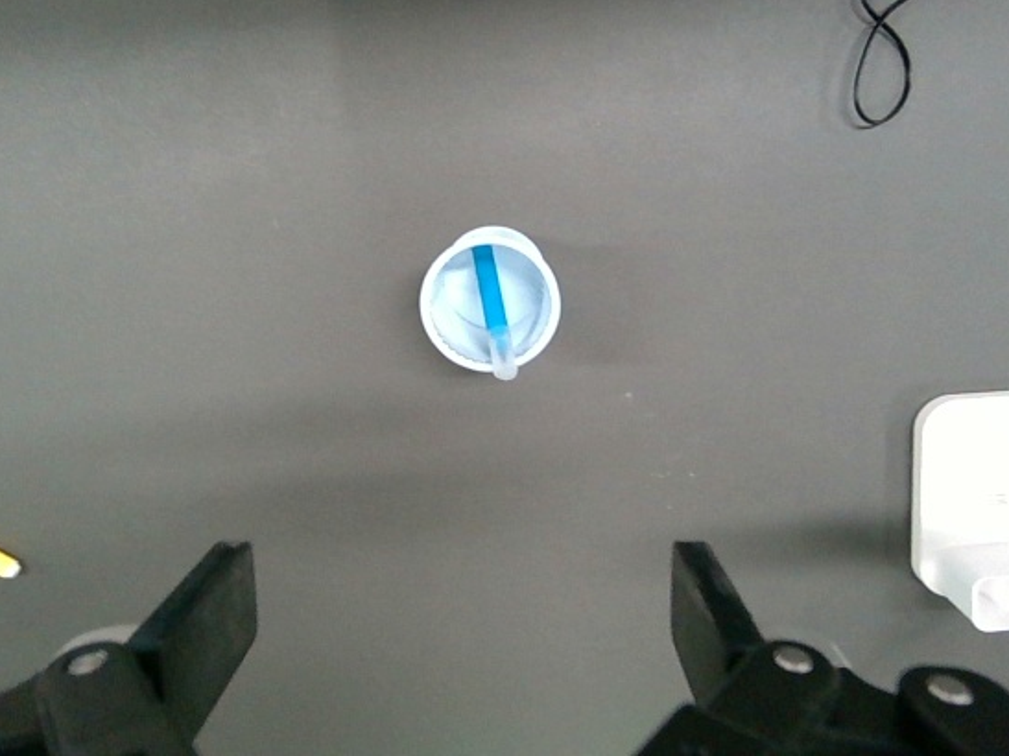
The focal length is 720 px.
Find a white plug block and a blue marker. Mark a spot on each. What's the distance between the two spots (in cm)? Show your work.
White plug block: at (993, 452), depth ≈ 55.8 cm
Blue marker: at (504, 369), depth ≈ 46.0 cm
Difference across the image ≈ 39.4 cm
Depth difference = 55.8 - 46.0 = 9.8 cm
Straight-line distance = sqrt(difference across the image^2 + depth difference^2) = sqrt(39.4^2 + 9.8^2) = 40.6 cm
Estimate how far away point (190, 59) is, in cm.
54.3
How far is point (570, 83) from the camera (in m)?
0.535
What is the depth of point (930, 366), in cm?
56.3
